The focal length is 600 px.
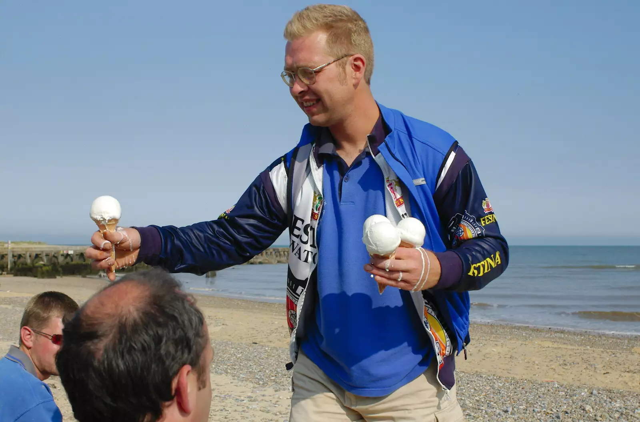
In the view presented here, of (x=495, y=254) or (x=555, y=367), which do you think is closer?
(x=495, y=254)

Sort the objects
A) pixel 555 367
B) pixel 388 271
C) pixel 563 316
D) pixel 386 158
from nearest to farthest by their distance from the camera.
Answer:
pixel 388 271 → pixel 386 158 → pixel 555 367 → pixel 563 316

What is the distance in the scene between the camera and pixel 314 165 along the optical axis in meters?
3.34

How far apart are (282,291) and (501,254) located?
99.1 feet

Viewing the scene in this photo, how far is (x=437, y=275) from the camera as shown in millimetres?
2697

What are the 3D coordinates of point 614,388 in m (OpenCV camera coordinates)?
(5.26, 3.17, 10.70)

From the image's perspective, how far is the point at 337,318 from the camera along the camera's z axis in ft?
10.0

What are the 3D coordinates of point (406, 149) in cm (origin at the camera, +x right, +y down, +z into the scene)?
(45, -32, 312)

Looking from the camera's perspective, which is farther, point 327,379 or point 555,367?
point 555,367

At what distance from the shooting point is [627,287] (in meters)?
34.4

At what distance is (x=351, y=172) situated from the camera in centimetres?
324

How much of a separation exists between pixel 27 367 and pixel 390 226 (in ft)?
9.01

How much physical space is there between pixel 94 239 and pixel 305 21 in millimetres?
1575

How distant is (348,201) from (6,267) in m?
42.7

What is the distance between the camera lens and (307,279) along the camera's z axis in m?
3.19

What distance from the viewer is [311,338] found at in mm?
3277

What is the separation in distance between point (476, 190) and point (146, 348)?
1968mm

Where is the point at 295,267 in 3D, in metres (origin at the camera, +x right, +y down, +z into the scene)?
(-0.13, 0.31, 3.29)

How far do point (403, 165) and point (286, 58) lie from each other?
0.86 meters

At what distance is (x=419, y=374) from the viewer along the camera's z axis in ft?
10.1

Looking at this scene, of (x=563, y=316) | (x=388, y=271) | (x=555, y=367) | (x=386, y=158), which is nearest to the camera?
(x=388, y=271)

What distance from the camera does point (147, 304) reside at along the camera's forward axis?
1646 mm

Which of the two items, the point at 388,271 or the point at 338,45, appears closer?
the point at 388,271
